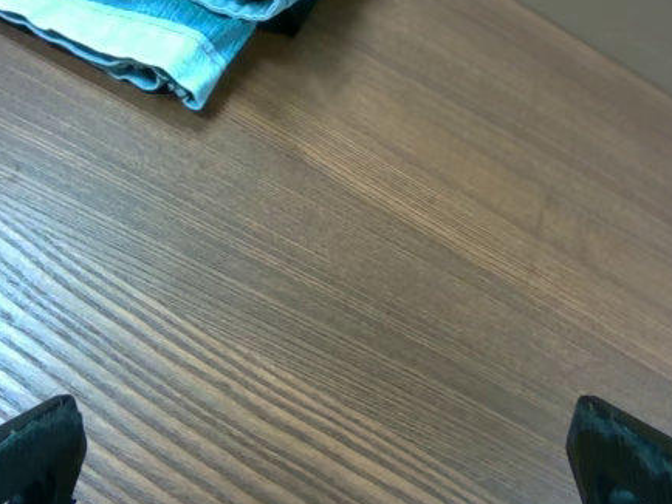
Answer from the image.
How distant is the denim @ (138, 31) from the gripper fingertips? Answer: 9.5 in, roughly.
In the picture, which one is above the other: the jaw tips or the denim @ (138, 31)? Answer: The denim @ (138, 31) appears above the jaw tips in the picture.
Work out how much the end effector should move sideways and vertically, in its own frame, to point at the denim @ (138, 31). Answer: Move 3.9 in to the left and 2.2 in up.
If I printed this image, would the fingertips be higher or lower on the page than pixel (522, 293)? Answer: The fingertips are lower in the image.
